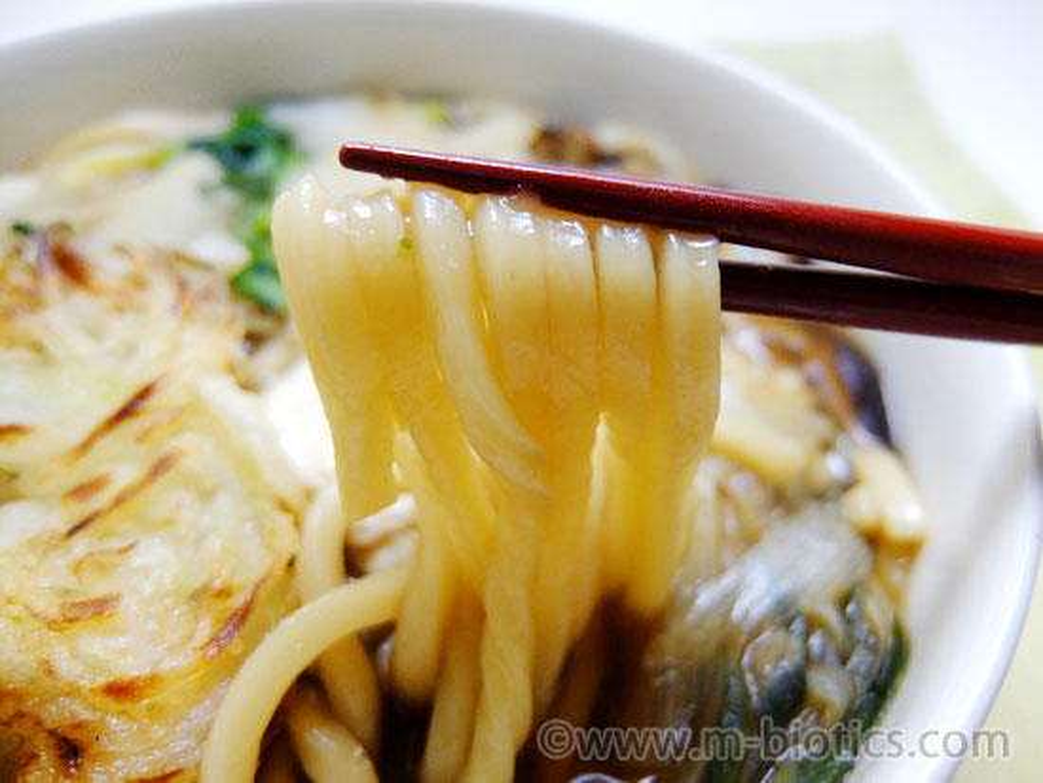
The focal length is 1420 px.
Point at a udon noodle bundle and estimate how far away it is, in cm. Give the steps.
Location: (482, 457)
Edges: (368, 776), (567, 218)
Span in the image = sqrt((567 - 368)^2 + (776 - 218)^2) = 592 px
Real span ≈ 8.4 cm
Depth = focal length * real span / span in the image = 1420 * 8.4 / 592 = 20.1 cm
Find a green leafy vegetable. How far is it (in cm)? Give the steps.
Location: (256, 190)
Edges: (247, 107), (266, 306)
Span in the image = sqrt((266 - 247)^2 + (306 - 107)^2) = 200 px
Real span ≈ 4.2 cm
Depth = focal length * real span / span in the image = 1420 * 4.2 / 200 = 29.8 cm
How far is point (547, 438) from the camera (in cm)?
20.3
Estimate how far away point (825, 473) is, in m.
0.26
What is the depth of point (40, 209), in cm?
28.7
